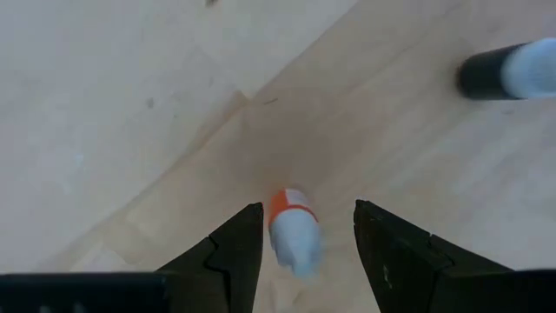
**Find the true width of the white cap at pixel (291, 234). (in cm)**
around 1.6 cm

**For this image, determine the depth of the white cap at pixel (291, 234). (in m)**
around 0.094 m

